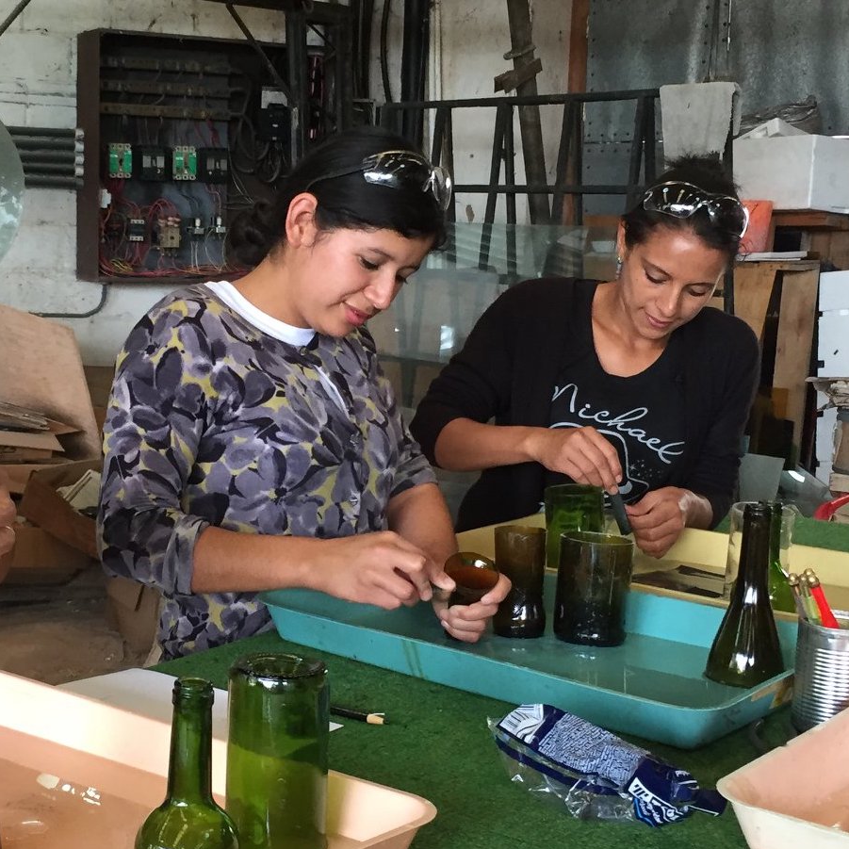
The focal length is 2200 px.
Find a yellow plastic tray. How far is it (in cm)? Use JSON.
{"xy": [833, 569], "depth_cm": 239.4}
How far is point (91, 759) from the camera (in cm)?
170.1
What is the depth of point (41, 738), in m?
1.753
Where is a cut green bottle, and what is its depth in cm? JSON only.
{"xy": [187, 817], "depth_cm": 143.2}
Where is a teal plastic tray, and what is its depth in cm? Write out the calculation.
Location: (557, 668)
Endpoints: (275, 619), (790, 693)
Span in the image = √((790 − 275)² + (693 − 619)²) = 520 px
True span ≈ 47.1 cm
Depth = focal length × true span / span in the image = 2200 × 47.1 / 520 = 199.3 cm
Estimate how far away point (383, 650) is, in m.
2.043
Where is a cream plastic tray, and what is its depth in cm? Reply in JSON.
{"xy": [40, 817], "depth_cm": 158.8}
